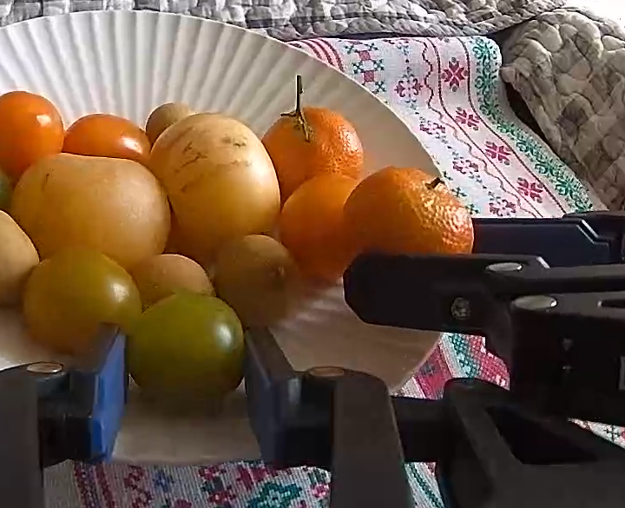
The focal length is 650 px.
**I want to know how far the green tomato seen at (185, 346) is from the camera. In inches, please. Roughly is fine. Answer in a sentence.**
The green tomato seen at (185, 346) appears at a camera distance of 5 inches.

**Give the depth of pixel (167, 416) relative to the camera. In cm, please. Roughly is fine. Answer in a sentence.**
Measured from the camera, pixel (167, 416) is 15 centimetres away.

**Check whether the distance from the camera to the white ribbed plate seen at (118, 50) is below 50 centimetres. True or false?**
true

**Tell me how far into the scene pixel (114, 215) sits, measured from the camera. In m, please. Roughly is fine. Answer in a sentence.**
The z-distance from the camera to pixel (114, 215) is 0.18 metres.

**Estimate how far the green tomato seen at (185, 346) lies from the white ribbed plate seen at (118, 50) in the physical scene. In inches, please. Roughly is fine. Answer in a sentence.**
The actual distance between the white ribbed plate seen at (118, 50) and the green tomato seen at (185, 346) is close to 7 inches.

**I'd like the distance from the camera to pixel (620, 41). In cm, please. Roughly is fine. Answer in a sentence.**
Looking through the camera, pixel (620, 41) is about 36 centimetres away.

